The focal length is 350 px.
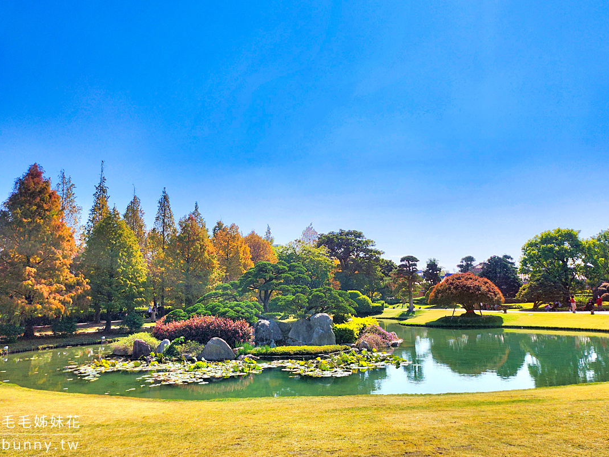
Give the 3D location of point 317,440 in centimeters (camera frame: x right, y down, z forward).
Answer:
(18, 315, 514)

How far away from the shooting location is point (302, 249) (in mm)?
37247

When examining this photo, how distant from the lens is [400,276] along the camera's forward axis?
4291 centimetres

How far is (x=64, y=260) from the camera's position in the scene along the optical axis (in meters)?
22.5

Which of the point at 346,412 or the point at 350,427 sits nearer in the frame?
the point at 350,427

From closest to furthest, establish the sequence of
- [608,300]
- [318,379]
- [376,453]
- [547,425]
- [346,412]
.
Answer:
[376,453]
[547,425]
[346,412]
[318,379]
[608,300]

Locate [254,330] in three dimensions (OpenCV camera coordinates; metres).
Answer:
(-2.80, 5.76, 19.48)

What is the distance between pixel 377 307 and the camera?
45534 mm

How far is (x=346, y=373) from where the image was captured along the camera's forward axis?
13.6 m

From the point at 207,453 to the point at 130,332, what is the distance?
78.0 feet

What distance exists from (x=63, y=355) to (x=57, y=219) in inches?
373

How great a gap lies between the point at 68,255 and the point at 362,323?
1990 centimetres

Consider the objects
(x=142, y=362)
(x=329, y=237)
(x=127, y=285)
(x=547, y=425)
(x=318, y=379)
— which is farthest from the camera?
(x=329, y=237)

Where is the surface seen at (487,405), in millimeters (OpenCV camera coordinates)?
(3799, 3696, 7249)

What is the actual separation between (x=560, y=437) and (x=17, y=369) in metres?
18.8

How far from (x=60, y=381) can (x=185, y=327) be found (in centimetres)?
607

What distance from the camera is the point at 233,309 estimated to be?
1998 cm

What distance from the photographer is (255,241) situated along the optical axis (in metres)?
55.4

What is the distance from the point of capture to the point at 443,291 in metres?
31.8

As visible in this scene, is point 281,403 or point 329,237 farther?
point 329,237

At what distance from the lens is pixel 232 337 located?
18.3m

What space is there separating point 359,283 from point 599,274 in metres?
30.2
